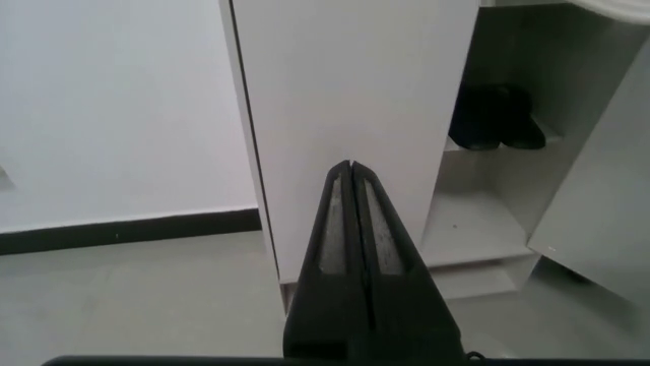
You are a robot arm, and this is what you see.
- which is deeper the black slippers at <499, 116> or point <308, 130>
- The black slippers at <499, 116>.
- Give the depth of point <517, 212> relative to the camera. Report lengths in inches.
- 26.5 inches.
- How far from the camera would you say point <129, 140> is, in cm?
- 67.4 centimetres.
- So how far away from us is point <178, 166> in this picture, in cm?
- 72.4 centimetres.
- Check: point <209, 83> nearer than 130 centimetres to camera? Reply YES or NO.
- YES.
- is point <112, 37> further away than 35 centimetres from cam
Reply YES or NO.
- YES.
